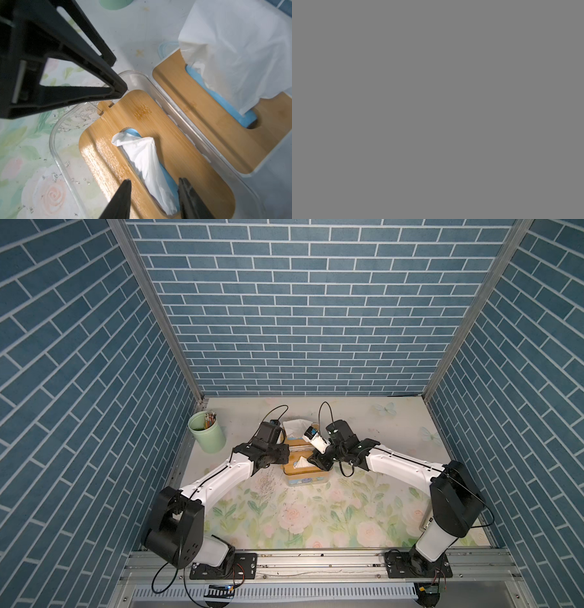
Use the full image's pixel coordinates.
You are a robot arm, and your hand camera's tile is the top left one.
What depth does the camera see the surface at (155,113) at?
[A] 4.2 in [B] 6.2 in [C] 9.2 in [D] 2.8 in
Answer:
B
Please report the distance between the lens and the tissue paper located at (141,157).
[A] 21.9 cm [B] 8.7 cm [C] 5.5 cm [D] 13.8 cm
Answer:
D
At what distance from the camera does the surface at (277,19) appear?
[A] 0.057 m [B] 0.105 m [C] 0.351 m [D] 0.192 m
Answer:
B
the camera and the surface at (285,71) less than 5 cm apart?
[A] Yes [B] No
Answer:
B
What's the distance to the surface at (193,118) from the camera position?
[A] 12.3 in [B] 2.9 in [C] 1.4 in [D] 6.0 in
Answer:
D
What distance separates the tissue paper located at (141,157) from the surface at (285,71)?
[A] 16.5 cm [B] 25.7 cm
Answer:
A
